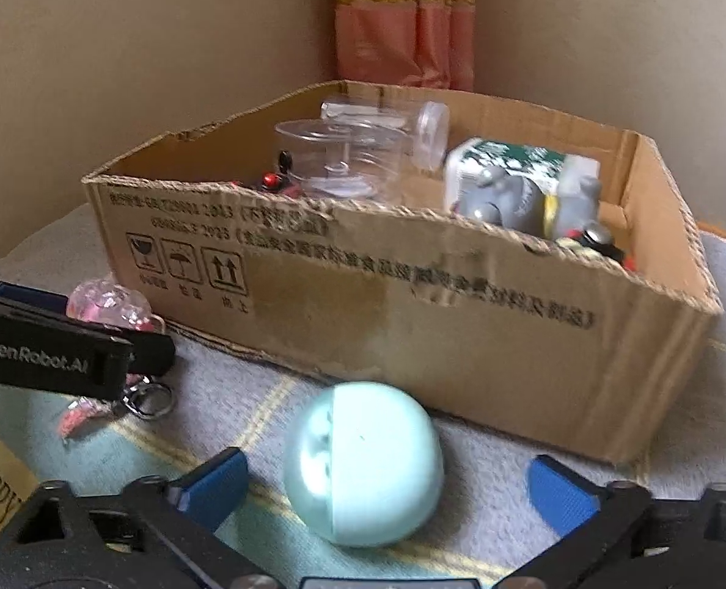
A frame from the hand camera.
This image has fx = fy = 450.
<question>depth of pixel (590,557)
[inches] Round it. Digits only.</question>
<answer>2</answer>
<question>What's the z-distance of pixel (90,386) from the camera, in inches? Round it. Digits only.</question>
<answer>5</answer>
<question>Depth to pixel (223,397), please. [inches] Round it. Digits only.</question>
<answer>7</answer>
